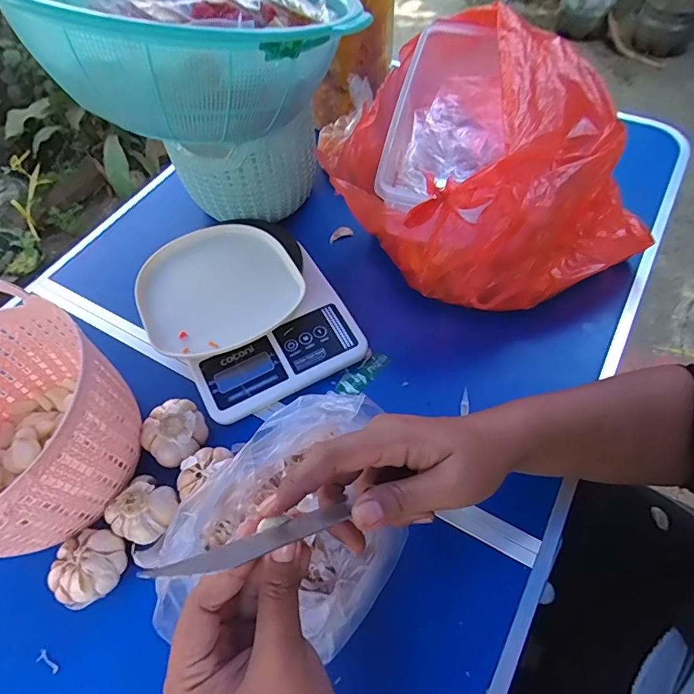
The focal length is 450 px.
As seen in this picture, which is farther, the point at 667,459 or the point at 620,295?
the point at 620,295

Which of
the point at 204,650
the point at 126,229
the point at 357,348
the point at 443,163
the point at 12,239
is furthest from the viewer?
the point at 12,239

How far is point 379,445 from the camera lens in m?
0.250

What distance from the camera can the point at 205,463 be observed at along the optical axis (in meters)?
0.364

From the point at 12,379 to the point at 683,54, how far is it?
2362 millimetres

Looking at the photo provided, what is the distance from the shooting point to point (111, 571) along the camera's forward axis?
33.7 centimetres

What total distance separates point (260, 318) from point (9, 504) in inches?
9.40

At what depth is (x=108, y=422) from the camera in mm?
337

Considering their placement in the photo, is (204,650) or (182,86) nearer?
(204,650)

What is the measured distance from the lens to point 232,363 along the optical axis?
1.402 ft

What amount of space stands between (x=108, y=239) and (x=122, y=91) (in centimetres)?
24.6

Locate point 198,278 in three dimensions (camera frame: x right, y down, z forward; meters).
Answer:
(-0.146, -0.067, 0.455)

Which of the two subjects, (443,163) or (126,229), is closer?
(443,163)

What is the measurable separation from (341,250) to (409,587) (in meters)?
0.363

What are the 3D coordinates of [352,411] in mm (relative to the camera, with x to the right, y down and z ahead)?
(5, 46, 323)

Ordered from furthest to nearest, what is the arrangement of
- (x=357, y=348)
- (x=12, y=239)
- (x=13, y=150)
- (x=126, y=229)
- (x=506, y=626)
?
(x=13, y=150) → (x=12, y=239) → (x=126, y=229) → (x=357, y=348) → (x=506, y=626)

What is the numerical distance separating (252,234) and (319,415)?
0.232 m

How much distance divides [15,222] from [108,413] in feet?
5.188

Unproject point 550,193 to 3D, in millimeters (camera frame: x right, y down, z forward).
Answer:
(173, -130, 384)

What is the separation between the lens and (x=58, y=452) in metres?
0.292

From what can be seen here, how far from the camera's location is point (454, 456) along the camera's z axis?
251mm

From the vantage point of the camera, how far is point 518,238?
395 millimetres

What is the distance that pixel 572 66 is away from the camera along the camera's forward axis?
0.424 m
